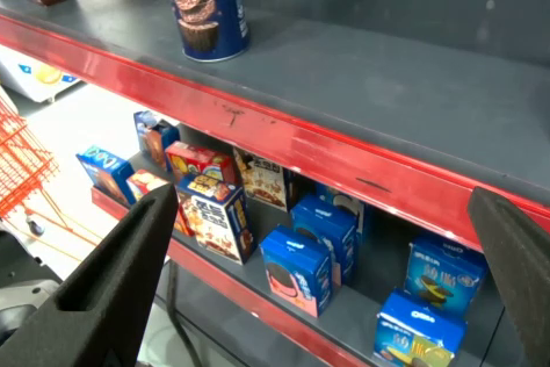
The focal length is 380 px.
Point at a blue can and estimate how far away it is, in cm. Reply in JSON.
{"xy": [214, 29], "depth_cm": 34.3}
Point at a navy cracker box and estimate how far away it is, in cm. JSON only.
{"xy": [420, 335], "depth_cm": 45.4}
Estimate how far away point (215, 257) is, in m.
0.71
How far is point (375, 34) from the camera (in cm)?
37.3
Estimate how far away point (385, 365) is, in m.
0.55
